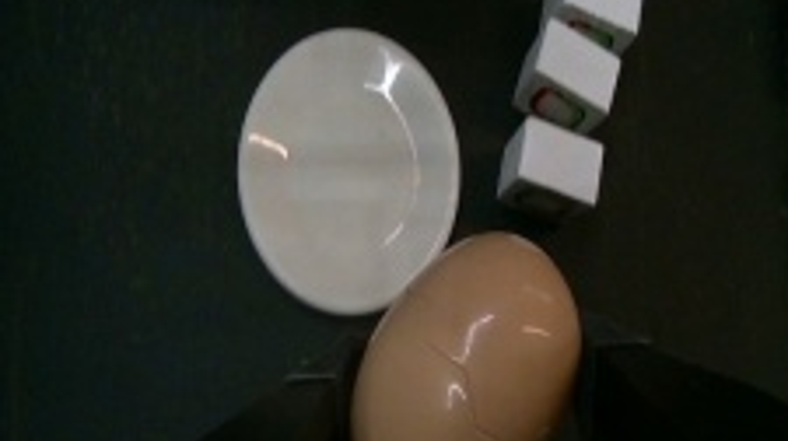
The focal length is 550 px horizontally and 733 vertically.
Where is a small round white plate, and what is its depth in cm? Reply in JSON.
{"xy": [351, 166], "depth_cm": 26.0}
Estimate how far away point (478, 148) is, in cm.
27.8
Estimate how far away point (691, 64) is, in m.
0.307
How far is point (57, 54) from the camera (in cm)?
24.5
